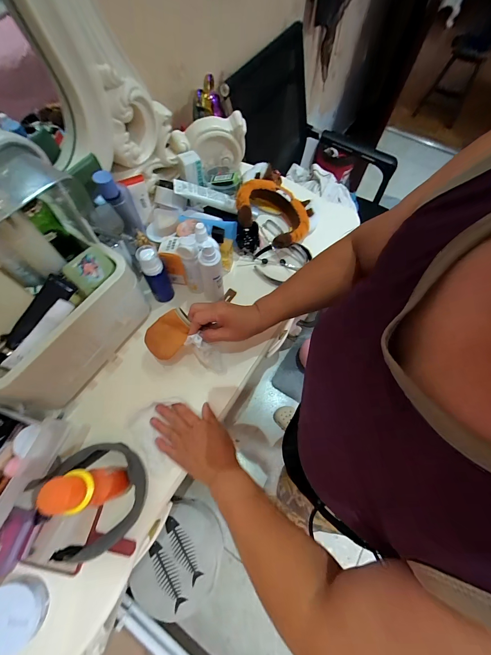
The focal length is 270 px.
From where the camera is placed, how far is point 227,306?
45.3 centimetres

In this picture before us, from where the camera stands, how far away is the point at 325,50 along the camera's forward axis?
114.4 cm

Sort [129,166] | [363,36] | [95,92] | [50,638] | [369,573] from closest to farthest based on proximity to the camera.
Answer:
[369,573], [50,638], [95,92], [129,166], [363,36]

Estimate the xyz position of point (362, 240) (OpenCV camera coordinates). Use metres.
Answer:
(0.173, -0.129, 0.402)

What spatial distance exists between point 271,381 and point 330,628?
3.507 ft

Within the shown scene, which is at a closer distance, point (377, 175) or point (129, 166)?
point (129, 166)

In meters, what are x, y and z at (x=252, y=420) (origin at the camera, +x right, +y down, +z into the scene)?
(0.032, 0.419, 1.229)

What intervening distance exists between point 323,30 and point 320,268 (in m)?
1.25

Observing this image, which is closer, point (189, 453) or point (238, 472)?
point (238, 472)

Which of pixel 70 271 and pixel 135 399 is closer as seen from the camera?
pixel 70 271

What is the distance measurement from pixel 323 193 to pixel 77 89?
2.718 feet

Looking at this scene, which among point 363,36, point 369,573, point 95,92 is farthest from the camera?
point 363,36

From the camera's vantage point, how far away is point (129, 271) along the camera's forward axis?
45.8 centimetres

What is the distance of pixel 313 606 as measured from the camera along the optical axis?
0.25 metres

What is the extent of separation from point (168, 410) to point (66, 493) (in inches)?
7.51

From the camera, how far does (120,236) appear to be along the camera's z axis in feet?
1.52

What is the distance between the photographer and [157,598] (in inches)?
31.01

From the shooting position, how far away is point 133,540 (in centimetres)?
40.3

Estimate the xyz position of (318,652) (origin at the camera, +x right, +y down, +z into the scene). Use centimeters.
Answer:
(6.0, 26.7, 22.4)

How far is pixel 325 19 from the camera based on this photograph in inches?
40.69

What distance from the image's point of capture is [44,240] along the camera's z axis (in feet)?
1.31

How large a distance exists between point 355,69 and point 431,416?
8.096ft

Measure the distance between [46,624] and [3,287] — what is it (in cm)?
45.4
